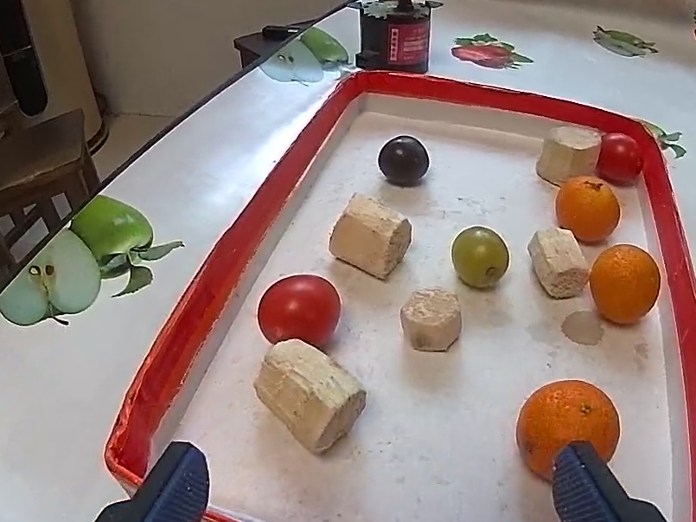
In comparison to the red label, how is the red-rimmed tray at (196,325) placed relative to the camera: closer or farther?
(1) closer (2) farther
1
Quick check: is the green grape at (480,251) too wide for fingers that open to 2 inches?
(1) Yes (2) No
2
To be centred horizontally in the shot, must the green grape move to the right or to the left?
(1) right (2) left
2
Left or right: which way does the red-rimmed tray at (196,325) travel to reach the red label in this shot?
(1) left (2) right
2
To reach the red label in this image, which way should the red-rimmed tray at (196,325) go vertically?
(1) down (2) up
2
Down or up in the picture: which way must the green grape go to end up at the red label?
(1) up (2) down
1
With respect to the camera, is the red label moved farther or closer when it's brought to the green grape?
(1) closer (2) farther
1
